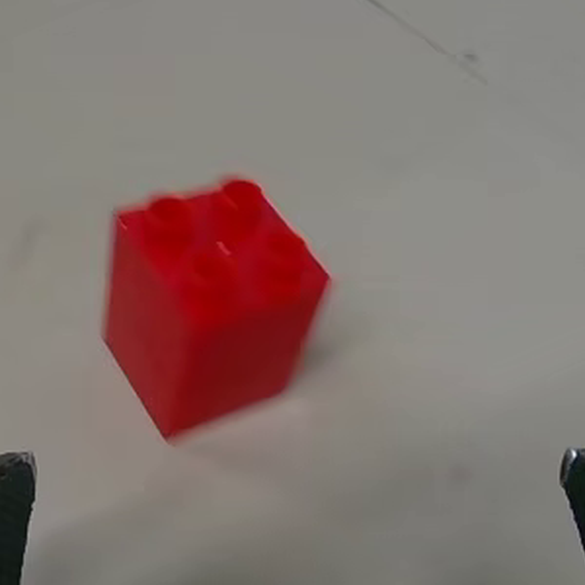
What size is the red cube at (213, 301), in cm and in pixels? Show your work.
True size ~ 4.4 cm
Edges: (169, 196), (256, 402)
Size in the image = sqrt((256 - 169)**2 + (402 - 196)**2) = 224 px
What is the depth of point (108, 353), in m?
0.163
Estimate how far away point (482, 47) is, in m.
0.277
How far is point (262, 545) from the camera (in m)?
0.142
